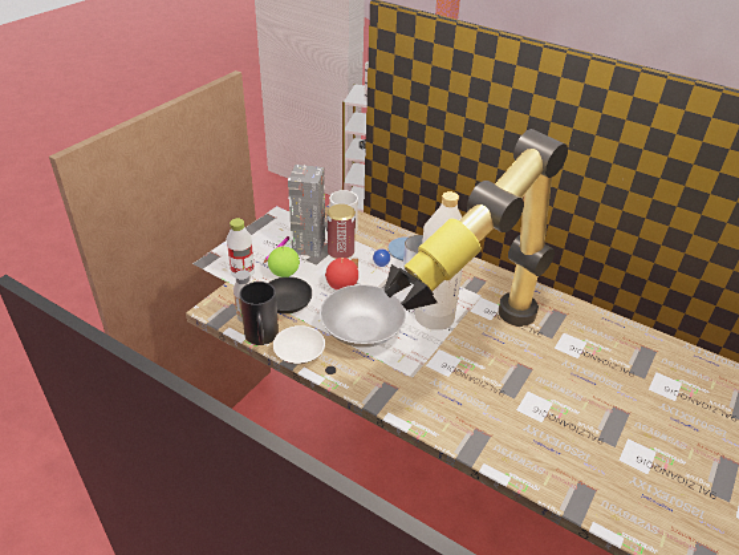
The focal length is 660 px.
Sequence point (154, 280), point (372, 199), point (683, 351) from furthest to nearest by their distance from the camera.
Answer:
point (372, 199) → point (154, 280) → point (683, 351)

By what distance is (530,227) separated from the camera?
1.26 meters

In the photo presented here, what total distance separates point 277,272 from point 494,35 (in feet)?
2.35

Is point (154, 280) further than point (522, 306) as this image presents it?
Yes

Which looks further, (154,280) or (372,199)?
(372,199)

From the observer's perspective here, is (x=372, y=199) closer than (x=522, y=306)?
No

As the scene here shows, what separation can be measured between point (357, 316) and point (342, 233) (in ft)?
0.71

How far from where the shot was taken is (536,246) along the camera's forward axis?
1291 mm

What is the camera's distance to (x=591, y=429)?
1.21 meters

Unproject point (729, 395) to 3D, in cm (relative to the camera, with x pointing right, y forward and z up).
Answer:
(71.5, 128.8, -23.3)

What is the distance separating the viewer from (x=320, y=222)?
5.045ft

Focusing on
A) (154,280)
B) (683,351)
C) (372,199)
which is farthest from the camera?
(372,199)

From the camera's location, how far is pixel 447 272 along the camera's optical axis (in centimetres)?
104.4

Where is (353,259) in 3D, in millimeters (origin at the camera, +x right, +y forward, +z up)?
(-38, 1553, 43)

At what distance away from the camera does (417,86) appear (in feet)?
5.38

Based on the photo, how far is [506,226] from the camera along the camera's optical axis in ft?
3.53

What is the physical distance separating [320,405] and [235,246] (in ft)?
3.48

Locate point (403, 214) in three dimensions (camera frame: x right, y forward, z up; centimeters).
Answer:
(10.0, 189.2, 18.2)

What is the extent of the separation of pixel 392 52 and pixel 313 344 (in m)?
0.77

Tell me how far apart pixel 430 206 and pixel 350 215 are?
1.245 feet

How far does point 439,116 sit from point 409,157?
163 mm

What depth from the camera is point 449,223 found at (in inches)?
41.76

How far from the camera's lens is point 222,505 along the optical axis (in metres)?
0.99
